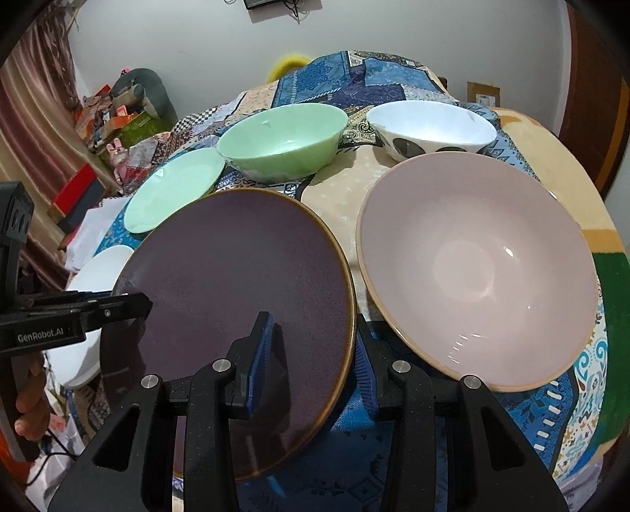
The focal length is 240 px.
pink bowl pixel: <477, 272>
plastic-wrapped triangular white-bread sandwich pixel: no plastic-wrapped triangular white-bread sandwich visible
